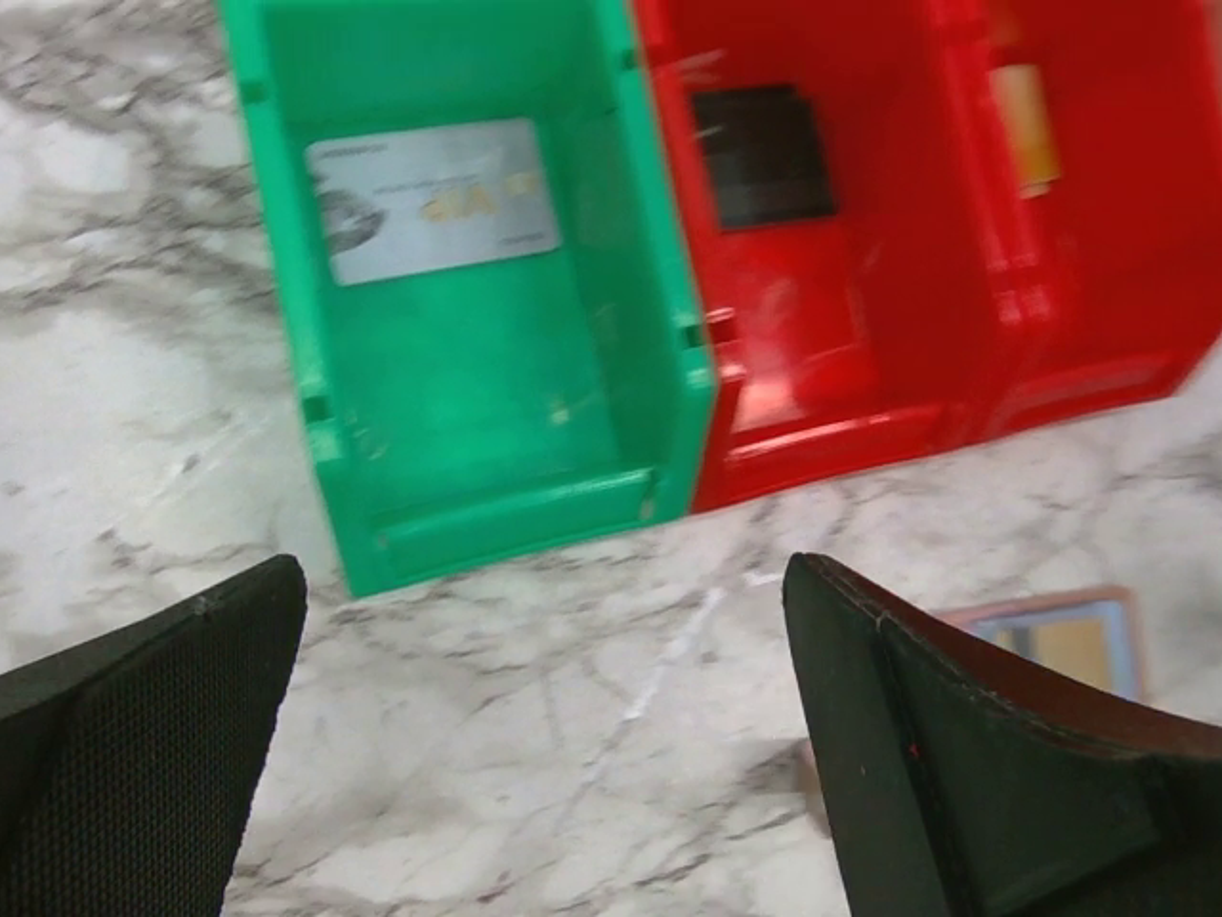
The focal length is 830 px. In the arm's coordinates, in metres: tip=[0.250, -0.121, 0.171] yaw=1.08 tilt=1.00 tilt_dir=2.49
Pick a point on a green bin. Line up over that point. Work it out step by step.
Green bin: at (506, 371)
Spot straight below the gripper: (461, 563)
Gap right in the picture ≈ 0.020 m
Gap up in the picture ≈ 0.072 m
Picture right, in the arm's axes = (cos(yaw), sin(yaw)) = (cos(1.08), sin(1.08)) = (0.471, 0.882)
Picture up, in the arm's axes = (-sin(yaw), cos(yaw)) = (-0.882, 0.471)
Move = gap right × picture right + gap up × picture up = 0.020 × (0.471, 0.882) + 0.072 × (-0.882, 0.471) = (-0.054, 0.052) m
Target = tip + move = (0.250, -0.121) + (-0.054, 0.052) = (0.196, -0.069) m
Distance to move = √((-0.054)² + 0.052²) = 0.075 m
Lined up before moving (within 0.02 m)? 0.075 ≥ 0.02, so no
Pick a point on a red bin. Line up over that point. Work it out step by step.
Red bin: at (854, 214)
Spot straight below the gripper: (461, 563)
Gap right in the picture ≈ 0.166 m
Gap up in the picture ≈ 0.145 m
Picture right, in the arm's axes = (cos(yaw), sin(yaw)) = (cos(1.08), sin(1.08)) = (0.471, 0.882)
Picture up, in the arm's axes = (-sin(yaw), cos(yaw)) = (-0.882, 0.471)
Move = gap right × picture right + gap up × picture up = 0.166 × (0.471, 0.882) + 0.145 × (-0.882, 0.471) = (-0.050, 0.215) m
Target = tip + move = (0.250, -0.121) + (-0.050, 0.215) = (0.200, 0.094) m
Distance to move = √((-0.050)² + 0.215²) = 0.221 m
Lined up before moving (within 0.02 m)? 0.221 ≥ 0.02, so no
